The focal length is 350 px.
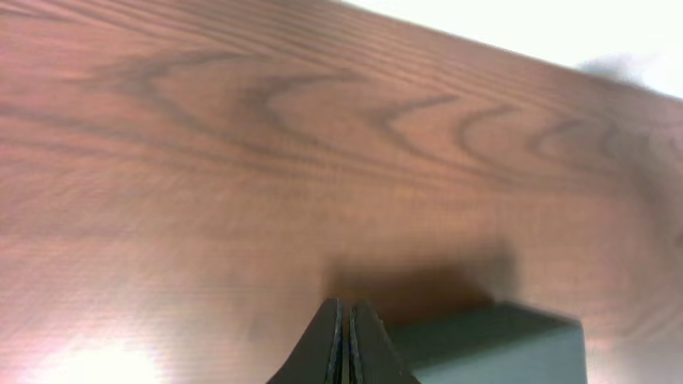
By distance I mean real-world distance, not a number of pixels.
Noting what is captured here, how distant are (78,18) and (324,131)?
7.47 inches

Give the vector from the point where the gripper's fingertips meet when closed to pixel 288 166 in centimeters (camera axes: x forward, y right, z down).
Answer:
(19.0, -4.4, -5.5)

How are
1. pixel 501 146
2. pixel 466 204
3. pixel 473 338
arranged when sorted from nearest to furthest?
pixel 473 338 < pixel 466 204 < pixel 501 146

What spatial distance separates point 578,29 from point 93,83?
456mm

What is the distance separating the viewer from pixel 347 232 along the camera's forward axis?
0.301m

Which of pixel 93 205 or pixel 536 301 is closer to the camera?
pixel 93 205

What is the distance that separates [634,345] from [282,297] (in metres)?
0.479

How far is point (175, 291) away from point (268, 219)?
0.083m

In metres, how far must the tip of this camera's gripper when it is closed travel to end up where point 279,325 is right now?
0.198

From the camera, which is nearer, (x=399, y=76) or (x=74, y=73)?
(x=74, y=73)

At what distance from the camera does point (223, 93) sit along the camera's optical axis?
26.9 centimetres

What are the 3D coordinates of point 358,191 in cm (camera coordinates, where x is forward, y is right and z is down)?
(30.8, 1.2, -0.1)

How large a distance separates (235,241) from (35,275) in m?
0.122

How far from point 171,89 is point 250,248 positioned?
132 mm

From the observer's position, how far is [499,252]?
369 millimetres

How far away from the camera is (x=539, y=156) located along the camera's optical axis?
15.88 inches

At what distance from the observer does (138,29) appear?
0.815ft

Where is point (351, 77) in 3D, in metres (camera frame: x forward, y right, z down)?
(0.314, 0.007, -0.104)

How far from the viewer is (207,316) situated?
0.253 m

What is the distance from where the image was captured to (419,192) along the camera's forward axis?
33.4 cm

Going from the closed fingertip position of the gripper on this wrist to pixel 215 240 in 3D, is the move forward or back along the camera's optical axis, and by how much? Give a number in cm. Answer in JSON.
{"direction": "forward", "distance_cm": 16.4}

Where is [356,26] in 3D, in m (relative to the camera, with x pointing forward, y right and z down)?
(0.320, 0.012, -0.154)

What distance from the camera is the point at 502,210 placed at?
1.229ft

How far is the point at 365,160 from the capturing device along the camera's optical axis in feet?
1.028

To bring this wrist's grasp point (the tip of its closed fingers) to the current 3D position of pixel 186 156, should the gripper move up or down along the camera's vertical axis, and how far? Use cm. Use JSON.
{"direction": "up", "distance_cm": 6.0}

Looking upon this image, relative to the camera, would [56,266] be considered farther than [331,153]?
No

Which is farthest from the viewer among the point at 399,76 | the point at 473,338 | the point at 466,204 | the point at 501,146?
the point at 501,146
